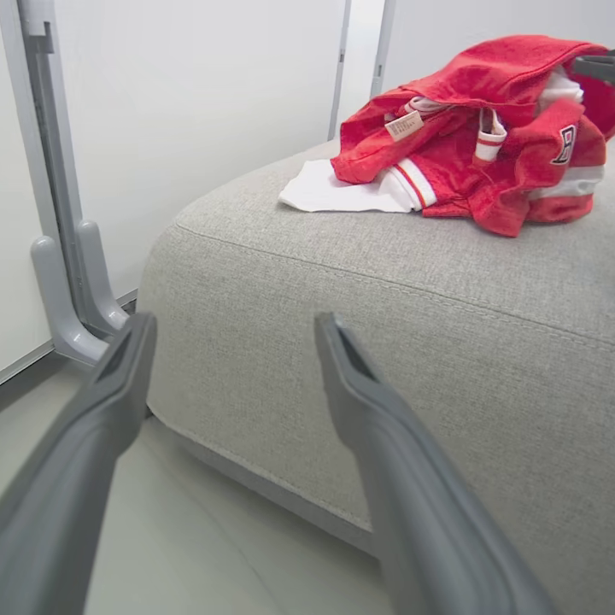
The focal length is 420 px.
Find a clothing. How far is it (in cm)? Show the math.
Location: (470, 145)
Edges: (448, 217), (470, 47)
Size in pixels = √((470 - 448)² + (217 - 47)²) = 171 px
Physical size ≈ 14.0 cm
Depth = focal length · physical size / size in pixels = 420 · 14.0 / 171 = 34.4 cm
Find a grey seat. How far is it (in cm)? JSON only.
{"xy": [470, 341], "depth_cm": 26.8}
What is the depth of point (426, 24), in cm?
115.1
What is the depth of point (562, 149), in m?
0.27
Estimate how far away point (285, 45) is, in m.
1.03
